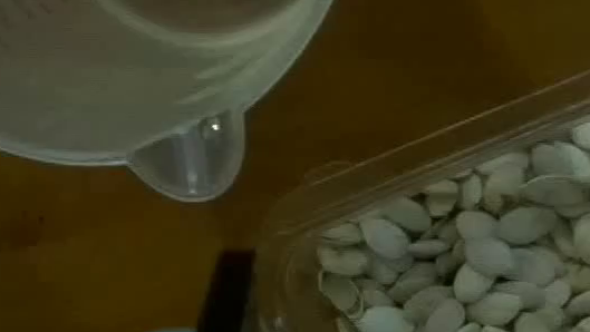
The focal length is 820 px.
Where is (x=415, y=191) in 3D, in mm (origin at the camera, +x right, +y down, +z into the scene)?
(44, 9, 296)

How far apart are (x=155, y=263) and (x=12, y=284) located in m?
0.068

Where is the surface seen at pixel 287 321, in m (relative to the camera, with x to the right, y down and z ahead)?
(-0.003, 0.066, 0.348)

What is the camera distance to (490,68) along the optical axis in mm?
304

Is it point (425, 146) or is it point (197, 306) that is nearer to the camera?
point (425, 146)

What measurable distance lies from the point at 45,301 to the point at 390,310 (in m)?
0.164

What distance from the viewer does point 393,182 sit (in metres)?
0.308

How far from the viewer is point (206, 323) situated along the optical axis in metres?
0.128

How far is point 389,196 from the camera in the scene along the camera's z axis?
30.2cm

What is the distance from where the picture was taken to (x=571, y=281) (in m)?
0.284

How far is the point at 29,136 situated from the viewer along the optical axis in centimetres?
20.3

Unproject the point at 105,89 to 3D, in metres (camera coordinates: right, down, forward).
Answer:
(-0.056, -0.023, 0.245)

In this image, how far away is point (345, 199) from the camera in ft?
1.045

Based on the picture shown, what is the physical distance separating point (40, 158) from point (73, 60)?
6.3 cm

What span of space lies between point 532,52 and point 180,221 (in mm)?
157

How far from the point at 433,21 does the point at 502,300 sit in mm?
105

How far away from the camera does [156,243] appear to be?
0.350 metres

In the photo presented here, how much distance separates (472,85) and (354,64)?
45 mm

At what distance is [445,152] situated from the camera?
30.9 centimetres
